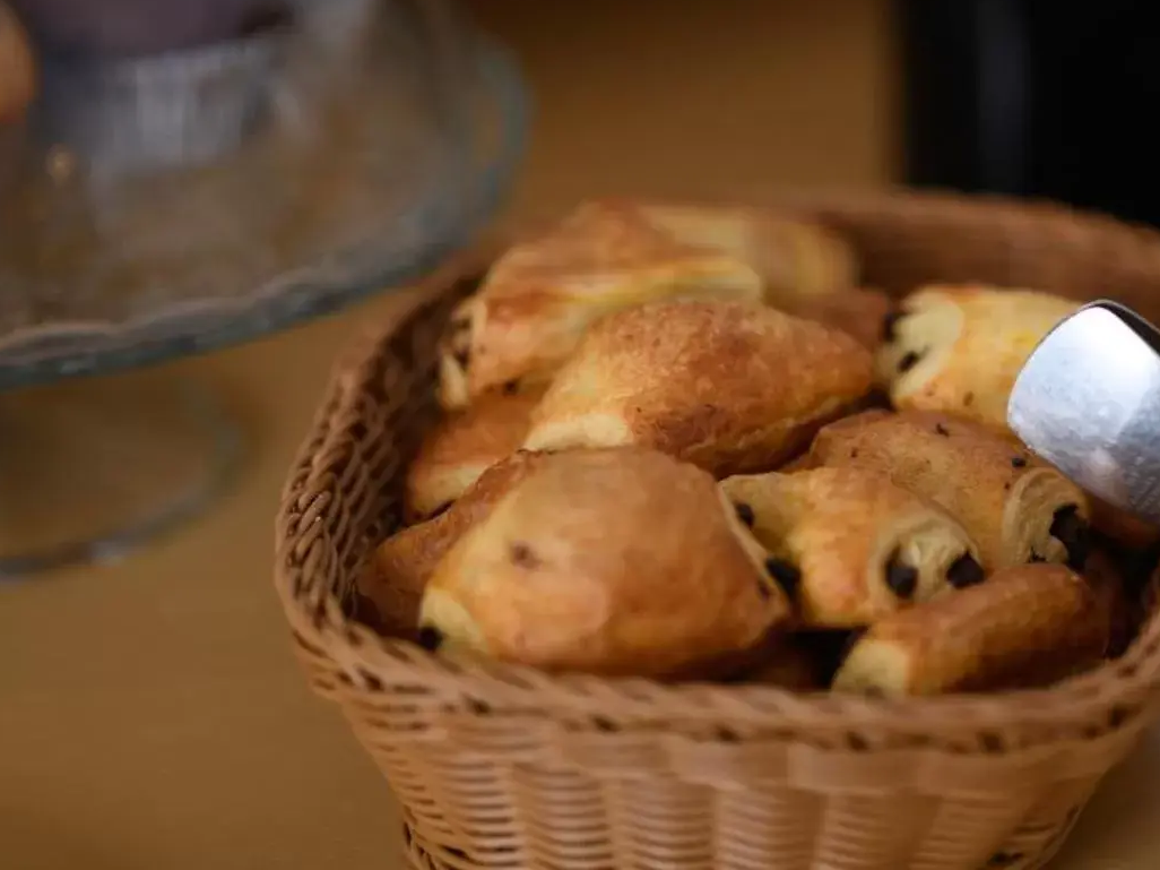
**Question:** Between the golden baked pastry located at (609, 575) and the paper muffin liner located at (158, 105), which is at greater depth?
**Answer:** The paper muffin liner, by depth.

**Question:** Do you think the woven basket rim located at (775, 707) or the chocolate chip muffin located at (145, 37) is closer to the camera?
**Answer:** The woven basket rim, I think.

